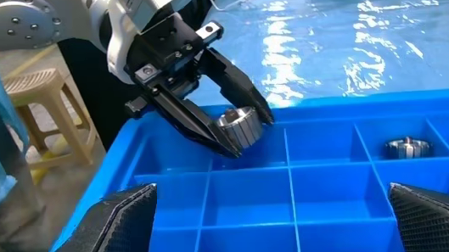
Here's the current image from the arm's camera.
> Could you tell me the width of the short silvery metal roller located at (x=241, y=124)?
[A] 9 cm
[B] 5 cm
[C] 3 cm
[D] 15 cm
[C]
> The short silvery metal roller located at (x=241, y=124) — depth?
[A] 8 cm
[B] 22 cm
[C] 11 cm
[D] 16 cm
[B]
